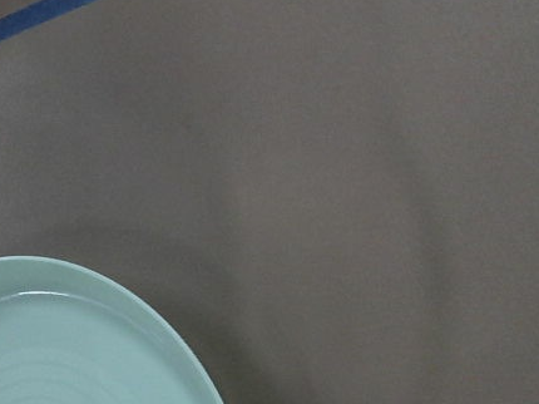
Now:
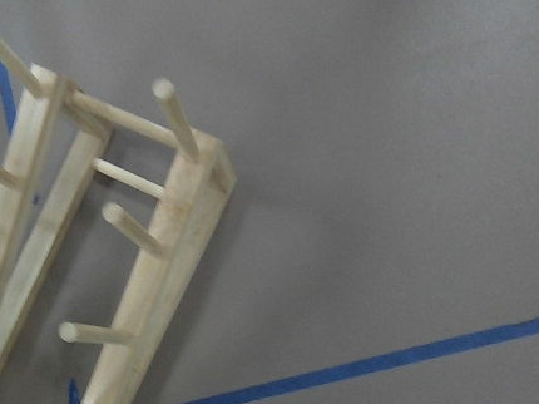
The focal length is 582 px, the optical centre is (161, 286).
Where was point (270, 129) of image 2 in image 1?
out of view
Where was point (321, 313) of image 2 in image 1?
out of view
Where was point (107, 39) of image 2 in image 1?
out of view
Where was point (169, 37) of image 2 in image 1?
out of view
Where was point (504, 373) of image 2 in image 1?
out of view
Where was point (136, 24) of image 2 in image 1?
out of view
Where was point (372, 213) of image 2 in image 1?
out of view
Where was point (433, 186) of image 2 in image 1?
out of view
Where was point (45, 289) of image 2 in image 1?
out of view
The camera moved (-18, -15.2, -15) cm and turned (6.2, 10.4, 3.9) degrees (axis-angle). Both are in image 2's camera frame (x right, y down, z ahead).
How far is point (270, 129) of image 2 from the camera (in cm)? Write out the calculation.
Same point in image 1: out of view, so can't triangulate
Estimated depth ≈ 41.1 cm
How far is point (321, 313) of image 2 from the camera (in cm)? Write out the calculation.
Same point in image 1: out of view, so can't triangulate
Estimated depth ≈ 39.0 cm
